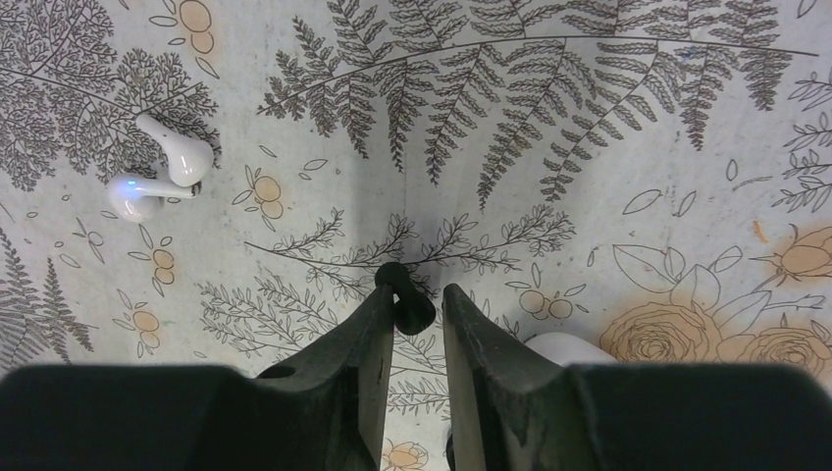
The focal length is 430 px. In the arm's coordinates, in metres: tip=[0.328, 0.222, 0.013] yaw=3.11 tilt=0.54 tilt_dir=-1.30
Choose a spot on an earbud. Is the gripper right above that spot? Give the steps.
Earbud: at (136, 193)
Spot straight below the gripper: (422, 280)
Gap right in the image ≈ -0.101 m
Gap up in the image ≈ 0.033 m
Image right, in the arm's axes = (cos(yaw), sin(yaw)) = (cos(3.11), sin(3.11)) = (-1.000, 0.032)
Image up, in the arm's axes = (-sin(yaw), cos(yaw)) = (-0.032, -1.000)
Move = gap right × image right + gap up × image up = -0.101 × (-1.000, 0.032) + 0.033 × (-0.032, -1.000) = (0.100, -0.036) m
Target = tip + move = (0.328, 0.222) + (0.100, -0.036) = (0.428, 0.186) m
Length of the move = √(0.100² + (-0.036)²) = 0.106 m
Lined up (within 0.02 m)? 0.106 ≥ 0.02, so no
